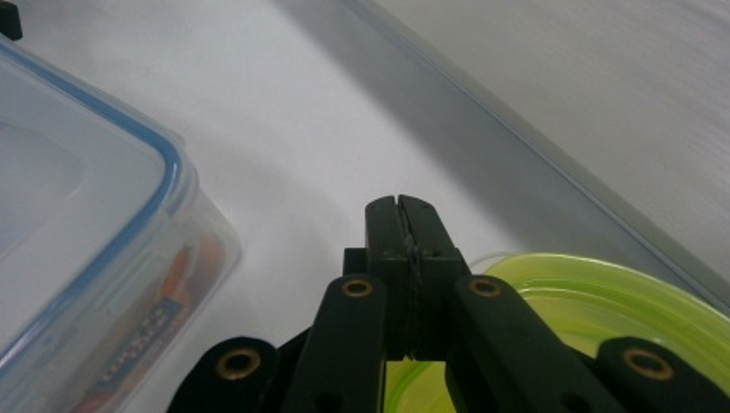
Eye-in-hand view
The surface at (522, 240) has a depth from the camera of seventeen centimetres.
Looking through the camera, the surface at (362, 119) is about twenty centimetres away.
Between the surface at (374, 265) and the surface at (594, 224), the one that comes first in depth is the surface at (374, 265).
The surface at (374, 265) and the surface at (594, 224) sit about thirteen centimetres from each other.
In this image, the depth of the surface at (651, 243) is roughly fifteen centimetres.
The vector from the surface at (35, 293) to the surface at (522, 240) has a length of twenty-two centimetres.
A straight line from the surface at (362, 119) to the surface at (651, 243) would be fourteen centimetres long.
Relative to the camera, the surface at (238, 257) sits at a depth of seventeen centimetres.
